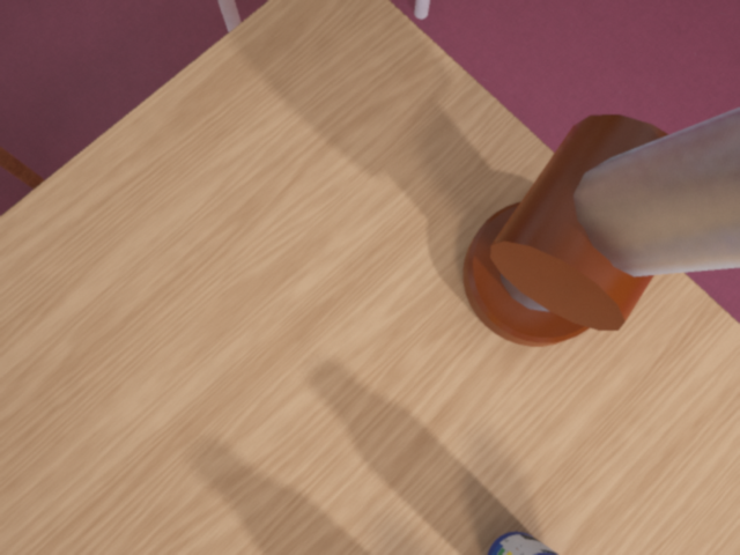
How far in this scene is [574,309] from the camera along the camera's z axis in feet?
1.392

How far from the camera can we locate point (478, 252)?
550mm

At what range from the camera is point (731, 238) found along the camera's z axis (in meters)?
0.279

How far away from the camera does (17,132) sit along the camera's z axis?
1256 mm

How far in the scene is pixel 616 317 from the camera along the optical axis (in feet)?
1.281

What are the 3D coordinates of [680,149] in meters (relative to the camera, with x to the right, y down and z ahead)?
(0.148, -0.061, 0.301)

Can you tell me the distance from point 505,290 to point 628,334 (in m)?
0.127

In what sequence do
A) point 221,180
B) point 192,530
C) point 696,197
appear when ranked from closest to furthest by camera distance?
point 696,197 → point 192,530 → point 221,180

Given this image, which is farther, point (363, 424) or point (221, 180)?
point (221, 180)

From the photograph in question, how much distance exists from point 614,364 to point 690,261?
0.884ft

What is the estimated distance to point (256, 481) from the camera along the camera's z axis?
0.539 m

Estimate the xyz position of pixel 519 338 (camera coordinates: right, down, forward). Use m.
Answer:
(0.127, 0.052, 0.538)

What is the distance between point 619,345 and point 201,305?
37.8 cm

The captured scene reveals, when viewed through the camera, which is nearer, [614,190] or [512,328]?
[614,190]

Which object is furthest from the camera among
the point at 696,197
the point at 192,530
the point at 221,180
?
the point at 221,180

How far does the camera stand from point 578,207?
0.377 metres

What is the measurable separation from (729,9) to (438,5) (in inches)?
24.20

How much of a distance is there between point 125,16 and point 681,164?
130.9 cm

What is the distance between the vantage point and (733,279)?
1208mm

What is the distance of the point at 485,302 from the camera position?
0.540 m

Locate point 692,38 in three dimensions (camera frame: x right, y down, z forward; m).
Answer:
(0.673, -0.499, 1.320)

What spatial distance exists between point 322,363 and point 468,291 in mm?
145
